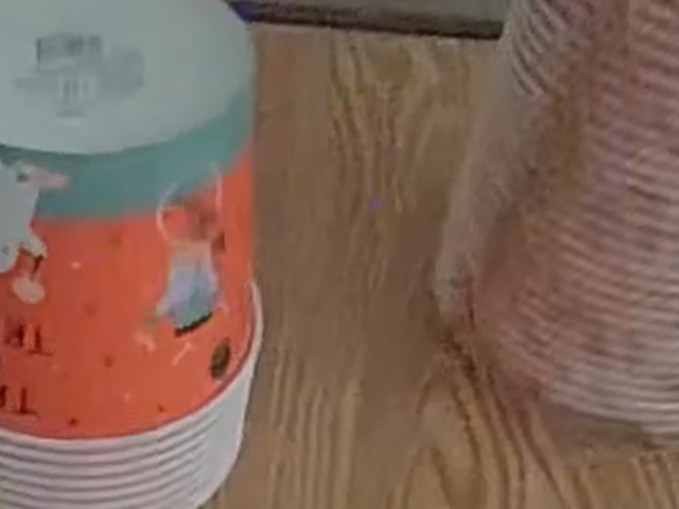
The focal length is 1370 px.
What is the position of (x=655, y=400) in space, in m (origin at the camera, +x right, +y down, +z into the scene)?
(0.138, 0.067, 0.655)

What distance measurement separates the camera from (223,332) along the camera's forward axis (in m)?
0.550

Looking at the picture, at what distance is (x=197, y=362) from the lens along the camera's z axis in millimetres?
543

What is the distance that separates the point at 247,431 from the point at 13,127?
0.216 metres

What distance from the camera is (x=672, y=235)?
60.3 cm

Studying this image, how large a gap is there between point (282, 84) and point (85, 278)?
393mm

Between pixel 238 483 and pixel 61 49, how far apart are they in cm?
21.0

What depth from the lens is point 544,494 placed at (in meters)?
0.640

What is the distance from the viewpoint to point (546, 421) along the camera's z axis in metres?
0.671

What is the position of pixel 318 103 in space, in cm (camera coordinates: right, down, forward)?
(-1.5, -9.1, 85.4)

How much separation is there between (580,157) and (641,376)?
0.112m

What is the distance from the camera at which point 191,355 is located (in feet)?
1.765

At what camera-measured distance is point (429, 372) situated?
2.231 ft

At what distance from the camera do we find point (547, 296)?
645mm

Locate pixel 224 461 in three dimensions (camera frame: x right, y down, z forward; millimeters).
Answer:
(-50, 91, 604)

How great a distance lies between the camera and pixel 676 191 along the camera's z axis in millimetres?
589
